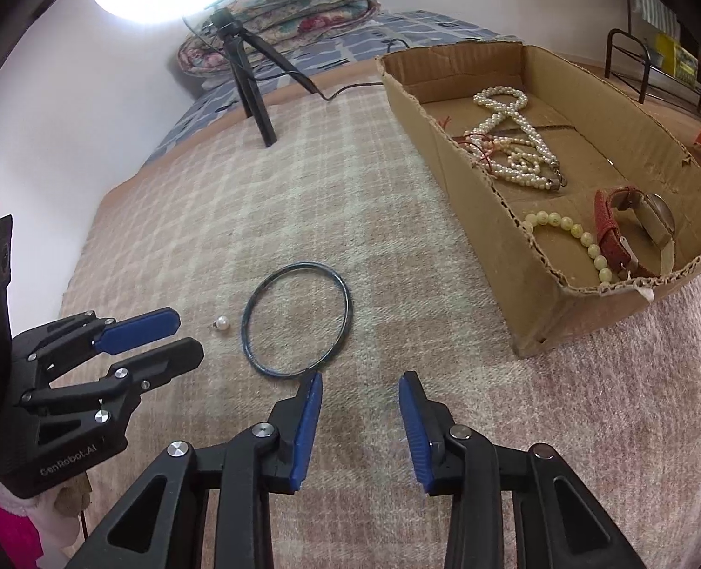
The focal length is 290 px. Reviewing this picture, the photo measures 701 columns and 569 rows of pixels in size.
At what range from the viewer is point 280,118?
32.2cm

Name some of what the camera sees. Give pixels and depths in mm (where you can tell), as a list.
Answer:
- red watch (614, 232)
- bead bracelet (575, 231)
- cardboard box (471, 174): 96 mm

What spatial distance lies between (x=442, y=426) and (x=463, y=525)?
39mm

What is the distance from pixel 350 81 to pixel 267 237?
0.955ft

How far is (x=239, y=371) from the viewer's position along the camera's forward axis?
0.503 feet

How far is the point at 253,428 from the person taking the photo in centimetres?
7.5

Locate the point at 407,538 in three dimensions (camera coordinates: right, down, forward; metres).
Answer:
(0.024, 0.110, 0.086)

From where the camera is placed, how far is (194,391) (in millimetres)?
155

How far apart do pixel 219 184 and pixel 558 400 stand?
0.338m

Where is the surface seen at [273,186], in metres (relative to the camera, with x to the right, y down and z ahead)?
(-0.067, -0.086, 0.234)

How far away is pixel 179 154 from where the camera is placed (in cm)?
40.1

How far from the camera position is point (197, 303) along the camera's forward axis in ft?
0.629

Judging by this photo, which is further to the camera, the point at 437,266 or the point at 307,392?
the point at 437,266

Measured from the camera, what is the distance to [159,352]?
0.116m

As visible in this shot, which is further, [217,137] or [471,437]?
[217,137]

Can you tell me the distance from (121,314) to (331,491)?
0.878ft

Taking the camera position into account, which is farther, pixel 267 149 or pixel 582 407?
pixel 267 149

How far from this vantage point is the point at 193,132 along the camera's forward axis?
19.79 inches
